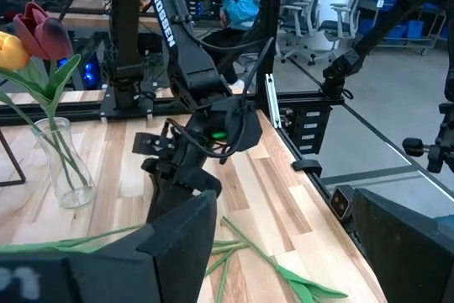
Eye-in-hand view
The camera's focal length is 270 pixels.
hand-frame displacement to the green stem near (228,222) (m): 0.068 left / 0.205 down / 0.288 forward
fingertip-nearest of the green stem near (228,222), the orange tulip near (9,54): orange tulip
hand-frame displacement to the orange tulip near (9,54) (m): 0.235 left / 0.057 up / 0.157 forward
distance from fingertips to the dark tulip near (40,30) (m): 0.274
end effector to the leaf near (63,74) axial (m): 0.214
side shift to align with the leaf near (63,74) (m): 0.232 left
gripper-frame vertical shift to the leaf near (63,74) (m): 0.036 up
